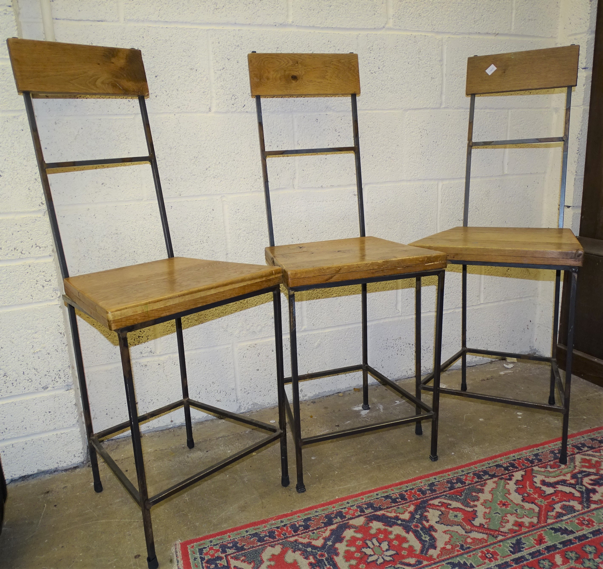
Q1. What is the real-world size of the horizontal metal crossbar at (x=366, y=280) at its longest? A rough figure will do. Tell me briefly.
A1. Roughly 0.3 metres at its longest.

Q2. what length is the black metal chair leg at (x=296, y=390)
A rough figure will do. Tell me briefly.
A2. It's about 0.4 metres long.

Q3. The black metal chair leg at (x=296, y=390) — depth? A rough figure will do. Tell me briefly.
A3. I'd estimate 1.6 metres.

